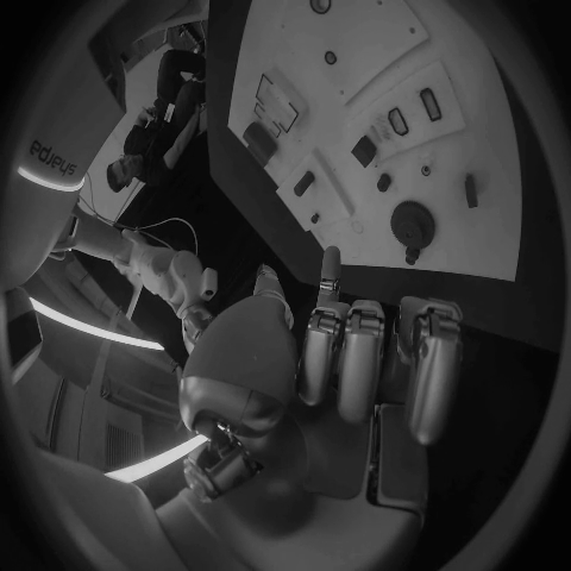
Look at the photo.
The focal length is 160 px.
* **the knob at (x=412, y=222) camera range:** 6.3 inches
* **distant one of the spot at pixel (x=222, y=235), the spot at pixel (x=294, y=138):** the spot at pixel (x=222, y=235)
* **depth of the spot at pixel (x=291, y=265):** 28.1 inches
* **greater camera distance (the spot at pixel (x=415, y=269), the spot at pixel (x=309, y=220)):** the spot at pixel (x=309, y=220)
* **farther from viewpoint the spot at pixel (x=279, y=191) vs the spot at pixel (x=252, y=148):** the spot at pixel (x=279, y=191)
